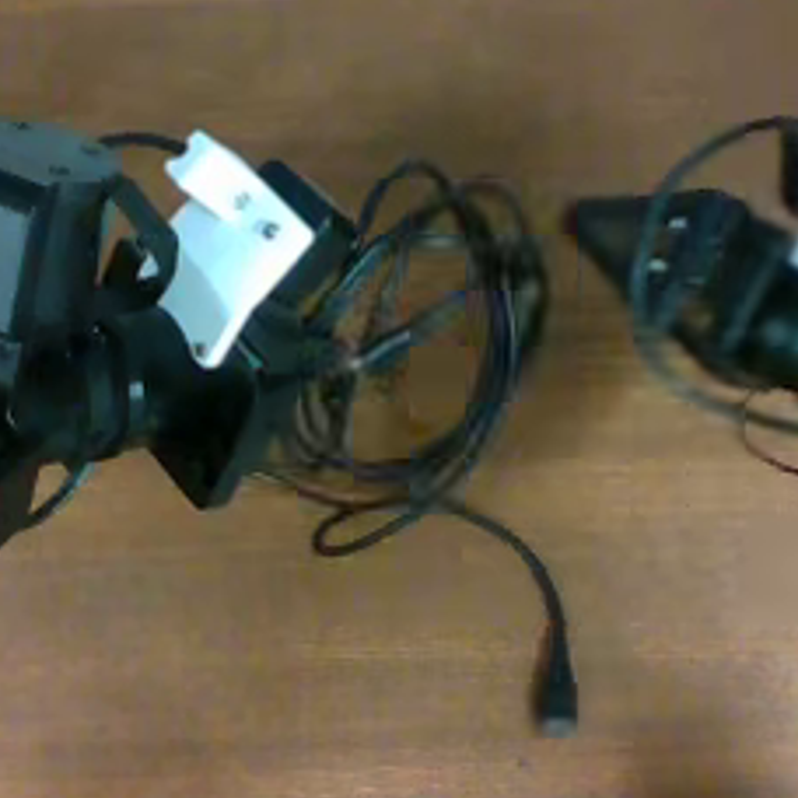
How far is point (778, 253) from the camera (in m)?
0.716
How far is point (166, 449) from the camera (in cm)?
63.6
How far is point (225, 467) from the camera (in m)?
0.611
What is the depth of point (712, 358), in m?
0.771
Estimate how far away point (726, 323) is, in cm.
72.0
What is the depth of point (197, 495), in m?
0.625
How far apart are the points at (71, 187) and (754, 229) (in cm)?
34.8
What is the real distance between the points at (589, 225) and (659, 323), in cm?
6.7
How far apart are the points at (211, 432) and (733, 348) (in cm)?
25.4
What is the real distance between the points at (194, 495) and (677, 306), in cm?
24.2
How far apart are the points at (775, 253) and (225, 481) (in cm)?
27.9
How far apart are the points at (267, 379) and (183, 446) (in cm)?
5.1
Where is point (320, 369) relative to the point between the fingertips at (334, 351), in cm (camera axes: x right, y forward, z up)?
-0.6, -0.7, -0.8
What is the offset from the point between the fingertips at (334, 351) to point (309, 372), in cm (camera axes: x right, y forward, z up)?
-1.1, -1.3, -0.9
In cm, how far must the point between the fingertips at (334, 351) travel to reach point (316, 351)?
2.3
